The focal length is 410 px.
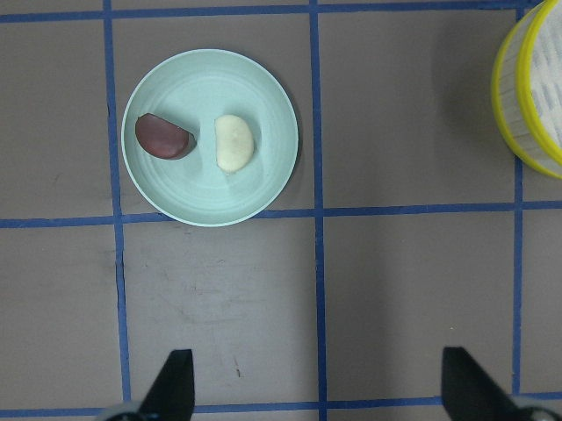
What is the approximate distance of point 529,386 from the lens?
504mm

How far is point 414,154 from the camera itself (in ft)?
1.60

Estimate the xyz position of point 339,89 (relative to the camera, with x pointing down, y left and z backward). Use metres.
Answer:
(-0.146, -0.066, -0.483)

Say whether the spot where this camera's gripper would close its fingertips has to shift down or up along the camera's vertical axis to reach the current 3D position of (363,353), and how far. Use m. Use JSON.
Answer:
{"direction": "down", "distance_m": 0.116}

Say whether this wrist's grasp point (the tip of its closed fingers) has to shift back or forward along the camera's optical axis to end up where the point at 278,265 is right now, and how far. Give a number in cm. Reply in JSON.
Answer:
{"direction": "forward", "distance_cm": 33.4}

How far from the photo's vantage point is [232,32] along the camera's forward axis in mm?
478

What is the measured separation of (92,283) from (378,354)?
35.9 centimetres

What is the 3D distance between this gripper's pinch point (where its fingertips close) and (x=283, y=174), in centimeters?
32.5

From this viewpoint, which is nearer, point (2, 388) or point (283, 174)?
point (283, 174)

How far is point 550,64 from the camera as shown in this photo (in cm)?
44.8

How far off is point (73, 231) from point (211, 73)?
0.823 ft

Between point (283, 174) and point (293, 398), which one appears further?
point (293, 398)

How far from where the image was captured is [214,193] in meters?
0.48

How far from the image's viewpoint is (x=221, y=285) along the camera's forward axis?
0.49 meters

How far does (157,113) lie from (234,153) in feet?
0.36

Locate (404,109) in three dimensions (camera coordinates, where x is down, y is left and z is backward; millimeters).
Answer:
(-123, -144, -485)

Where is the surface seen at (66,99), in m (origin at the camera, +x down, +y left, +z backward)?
(-0.134, 0.257, -0.481)

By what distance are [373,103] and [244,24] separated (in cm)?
17.8

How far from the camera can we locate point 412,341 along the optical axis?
1.642ft

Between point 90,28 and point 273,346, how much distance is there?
43.7 centimetres

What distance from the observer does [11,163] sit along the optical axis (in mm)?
485

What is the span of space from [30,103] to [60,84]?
43mm

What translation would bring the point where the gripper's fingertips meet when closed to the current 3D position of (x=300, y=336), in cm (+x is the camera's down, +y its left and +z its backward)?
(9.5, -0.9, -33.9)

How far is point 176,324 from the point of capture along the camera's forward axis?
0.50 m
